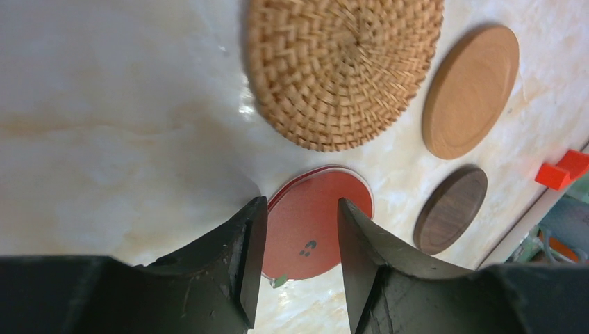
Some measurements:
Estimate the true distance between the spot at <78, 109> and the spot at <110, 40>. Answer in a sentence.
The straight-line distance between the spot at <78, 109> and the spot at <110, 40> is 24 mm.
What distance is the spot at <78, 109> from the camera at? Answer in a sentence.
From the viewpoint of this photo, the spot at <78, 109> is 95 mm away.
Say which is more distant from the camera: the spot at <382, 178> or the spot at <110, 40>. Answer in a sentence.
Given the spot at <382, 178> and the spot at <110, 40>, the farther one from the lens is the spot at <382, 178>.
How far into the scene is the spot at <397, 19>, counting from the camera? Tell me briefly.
The depth at the spot at <397, 19> is 139 mm.
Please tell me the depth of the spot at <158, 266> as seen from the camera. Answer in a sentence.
In camera coordinates, the spot at <158, 266> has a depth of 67 mm.
